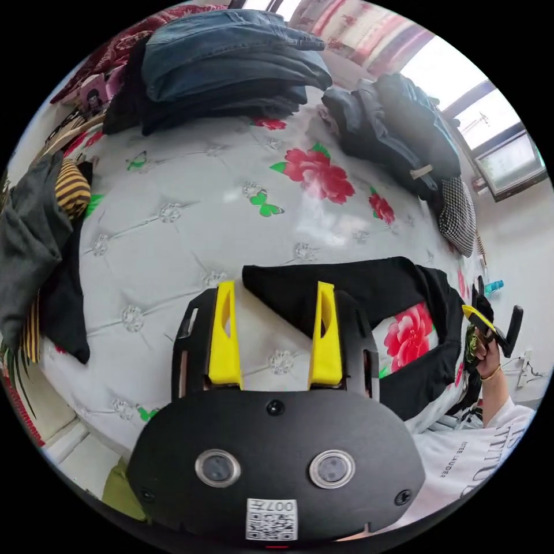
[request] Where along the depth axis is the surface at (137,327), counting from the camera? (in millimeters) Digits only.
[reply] 137
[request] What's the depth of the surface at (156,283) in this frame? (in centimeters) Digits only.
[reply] 15
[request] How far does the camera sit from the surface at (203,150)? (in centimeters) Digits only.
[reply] 19
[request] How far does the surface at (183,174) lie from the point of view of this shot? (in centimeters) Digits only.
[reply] 18
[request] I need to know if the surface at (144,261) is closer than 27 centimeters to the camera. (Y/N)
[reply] Y
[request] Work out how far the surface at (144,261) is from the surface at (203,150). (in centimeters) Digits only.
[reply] 19
